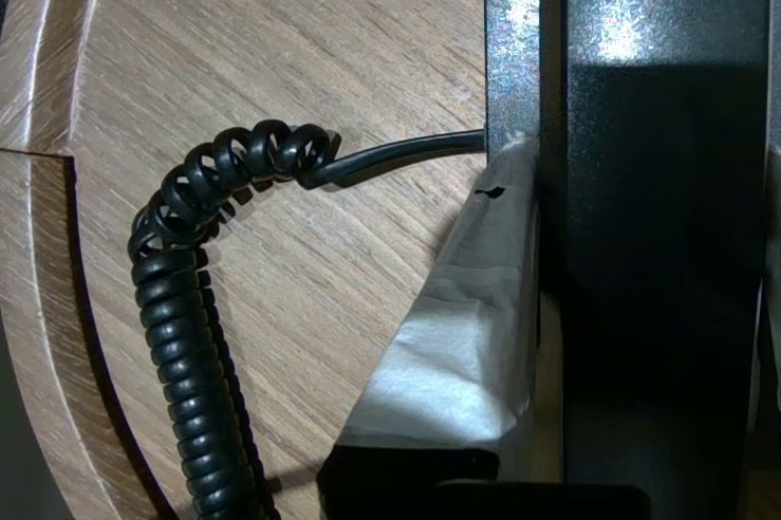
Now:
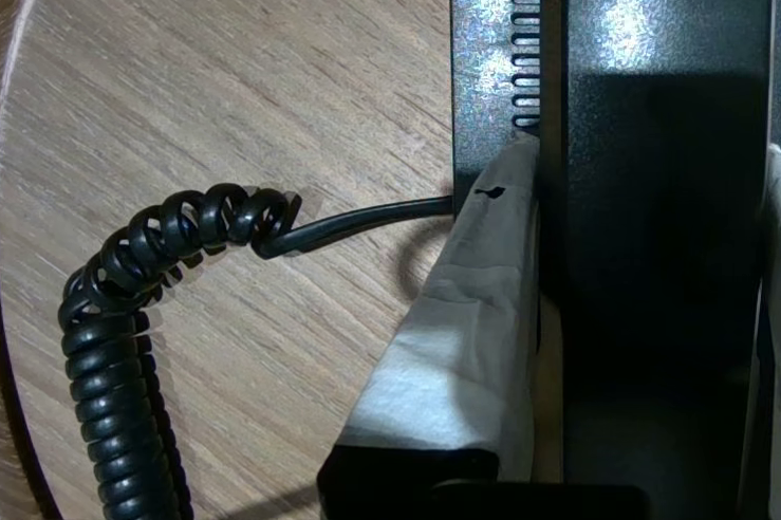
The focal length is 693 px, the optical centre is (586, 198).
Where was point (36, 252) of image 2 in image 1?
[111, 188]
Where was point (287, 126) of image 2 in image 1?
[342, 76]
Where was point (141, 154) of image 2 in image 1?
[207, 100]
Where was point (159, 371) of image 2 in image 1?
[218, 303]
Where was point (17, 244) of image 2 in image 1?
[94, 180]
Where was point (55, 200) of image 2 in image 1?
[128, 140]
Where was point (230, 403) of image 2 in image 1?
[284, 334]
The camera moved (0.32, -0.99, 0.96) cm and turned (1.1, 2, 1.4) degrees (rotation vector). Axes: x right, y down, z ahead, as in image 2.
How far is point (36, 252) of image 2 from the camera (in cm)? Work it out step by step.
Match in image 1: (111, 188)
Lens distortion: too large to triangulate
Depth by eye ≈ 17.7 cm
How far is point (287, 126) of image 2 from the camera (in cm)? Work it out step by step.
Match in image 1: (342, 76)
Lens distortion: small
Corrected for the turn = (342, 76) rotated by (-1.1, -2, -1.4) degrees = (312, 95)
Shift in y = 95 − 126 = -31 px
Pixels from centre = 95 − 198 = -103 px
Depth = (focal length × move down − pixels from centre × move ahead) / shift = (693 × (-0.99) − (-103) × 0.96) / (-31) = (-686.07 − (-98.88)) / (-31) = -587.19 / (-31) = 18.9 cm
